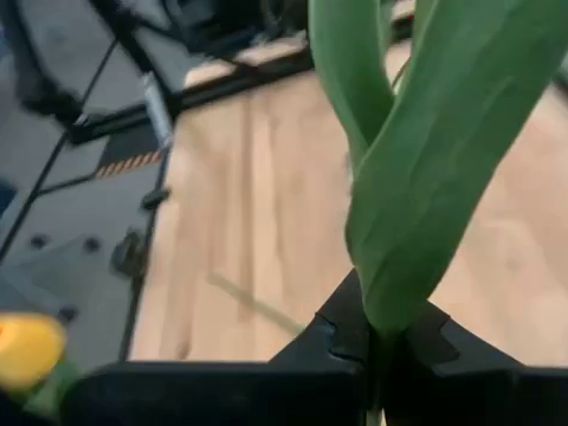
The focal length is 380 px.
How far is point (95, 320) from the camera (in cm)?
166.0
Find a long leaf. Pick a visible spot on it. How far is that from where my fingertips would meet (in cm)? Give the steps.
Where the fingertips would meet: pixel (372, 280), depth ≈ 10.9 cm
Long leaf: pixel (495, 43), depth ≈ 5.0 cm
Ahead = object depth - fingertip depth = 5.0 - 10.9 = -5.9 cm
Right of the fingertips ≈ 1.0 cm
Down from the fingertips ≈ -4.1 cm
Total distance = √(ahead² + right² + down²) = √((-5.9)² + 1.0² + (-4.1)²) = 7.3 cm
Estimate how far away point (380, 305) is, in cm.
7.4
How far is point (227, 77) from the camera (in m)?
0.887
